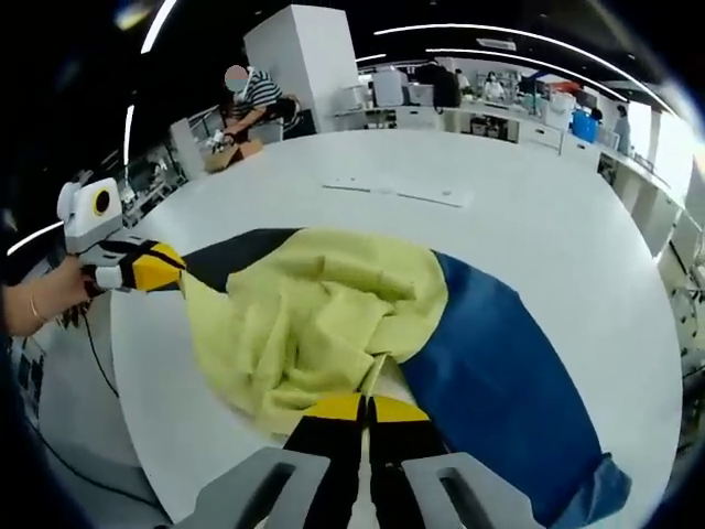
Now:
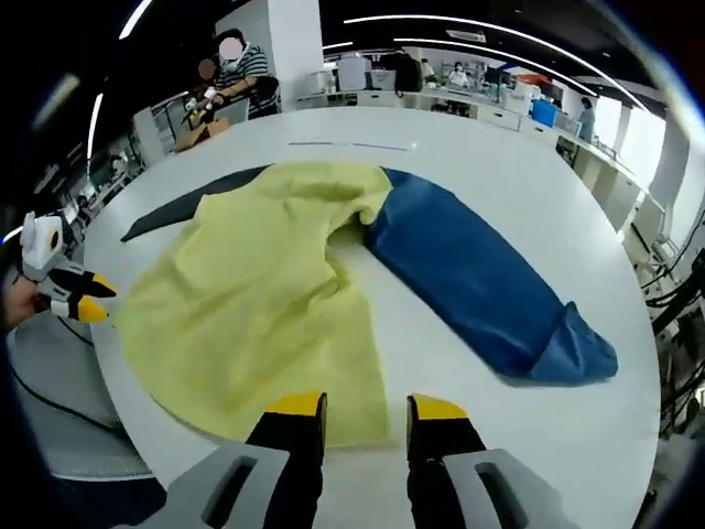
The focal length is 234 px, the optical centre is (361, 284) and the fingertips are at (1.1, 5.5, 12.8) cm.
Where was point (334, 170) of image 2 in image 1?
[377, 249]
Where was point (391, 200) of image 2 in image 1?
[447, 320]
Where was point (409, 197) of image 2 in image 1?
[468, 315]
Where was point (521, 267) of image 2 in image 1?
[570, 401]
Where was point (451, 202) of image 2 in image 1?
[513, 312]
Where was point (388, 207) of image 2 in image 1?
[442, 335]
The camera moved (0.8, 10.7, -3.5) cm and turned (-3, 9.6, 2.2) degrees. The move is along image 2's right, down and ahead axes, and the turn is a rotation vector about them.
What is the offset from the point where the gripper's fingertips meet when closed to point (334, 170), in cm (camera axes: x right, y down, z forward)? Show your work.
Same point in image 1: (377, 249)
Lens distortion: too large to triangulate
Depth by eye ≈ 27.4 cm
Right of the camera ≈ -3.6 cm
Down from the camera ≈ -14.8 cm
Offset = (right, down, depth) - fingertips = (-3.6, -14.8, 27.4) - (1.1, 5.5, 12.8) = (-4.7, -20.3, 14.6) cm
If I closed now, would that point be between the fingertips? no
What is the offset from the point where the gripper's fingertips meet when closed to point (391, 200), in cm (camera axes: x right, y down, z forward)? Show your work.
Same point in image 1: (447, 320)
Lens distortion: small
Without the rotation = (447, 320) rotated by (3, -9.6, -2.2) degrees = (405, 304)
Shift in y = 304 - 200 = 104 px
Pixels from centre = 304 - 284 = 20 px
Depth = (focal length * move down - pixels from centre * move ahead) / shift = (234 * 10.7 - 20 * (-3.5)) / 104 = (2503.8 - (-70)) / 104 = 2573.8 / 104 = 24.7 cm
Right of the camera ≈ 3.3 cm
Down from the camera ≈ -9.4 cm
Offset = (right, down, depth) - fingertips = (3.3, -9.4, 24.7) - (1.1, 5.5, 12.8) = (2.2, -14.9, 11.9) cm
If I closed now, would that point be between the fingertips? no
